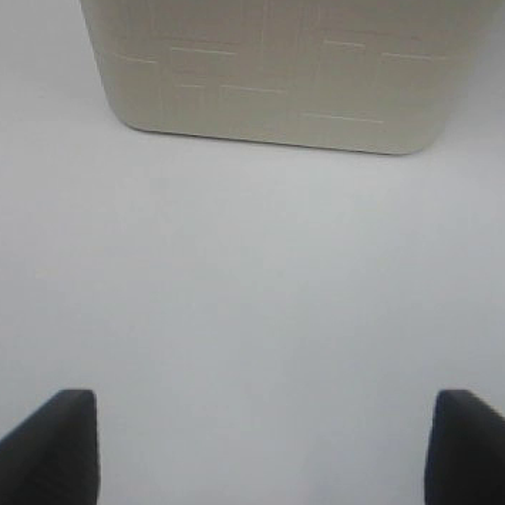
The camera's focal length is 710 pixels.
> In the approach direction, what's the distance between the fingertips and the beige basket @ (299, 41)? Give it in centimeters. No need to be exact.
29 centimeters
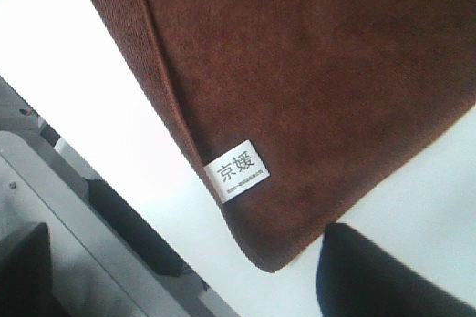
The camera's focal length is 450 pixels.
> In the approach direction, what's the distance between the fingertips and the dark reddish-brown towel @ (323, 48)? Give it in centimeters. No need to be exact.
13 centimeters
